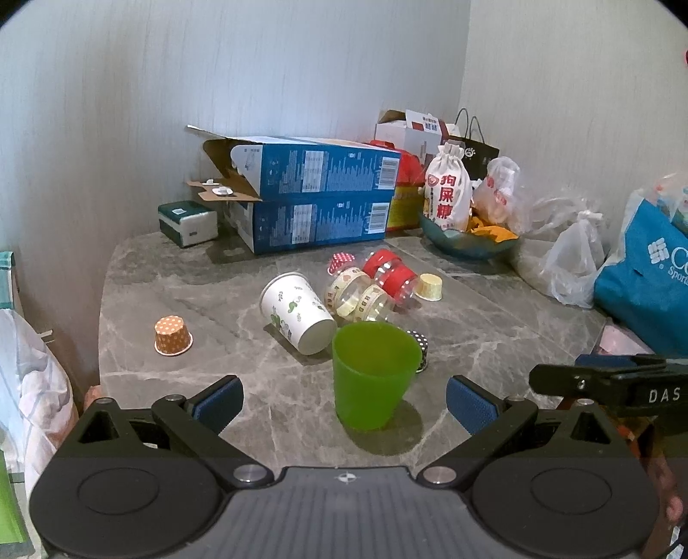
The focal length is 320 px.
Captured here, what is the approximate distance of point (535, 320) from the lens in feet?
1.55

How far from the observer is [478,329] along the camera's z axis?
43.8cm

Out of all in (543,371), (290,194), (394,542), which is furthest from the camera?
(290,194)

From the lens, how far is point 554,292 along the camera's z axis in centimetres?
53.3

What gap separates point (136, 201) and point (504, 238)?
2.581 feet

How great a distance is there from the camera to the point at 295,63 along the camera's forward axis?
2.005ft

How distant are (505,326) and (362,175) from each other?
0.38 m

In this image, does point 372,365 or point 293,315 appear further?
point 293,315

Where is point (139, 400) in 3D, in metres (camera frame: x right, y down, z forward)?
(-0.202, 0.094, 0.261)

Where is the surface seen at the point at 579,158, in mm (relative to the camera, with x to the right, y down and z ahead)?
(692, -431, 677)

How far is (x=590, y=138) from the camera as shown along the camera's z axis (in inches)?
24.62

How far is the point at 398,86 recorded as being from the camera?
31.28 inches

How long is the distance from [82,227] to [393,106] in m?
0.90

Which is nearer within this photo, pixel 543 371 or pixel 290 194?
pixel 543 371

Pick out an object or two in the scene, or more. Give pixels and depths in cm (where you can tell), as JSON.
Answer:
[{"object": "white paper cup", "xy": [297, 312], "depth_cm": 33.6}, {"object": "bowl", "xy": [466, 241], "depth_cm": 59.9}, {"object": "red-lidded jar", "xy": [388, 277], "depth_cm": 44.1}, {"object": "green plastic cup", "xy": [371, 374]}, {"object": "grey marble table", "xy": [194, 310], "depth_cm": 40.1}]

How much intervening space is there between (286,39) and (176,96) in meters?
0.29

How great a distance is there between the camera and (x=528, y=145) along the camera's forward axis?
0.80 m

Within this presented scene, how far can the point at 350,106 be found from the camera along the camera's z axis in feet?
2.48
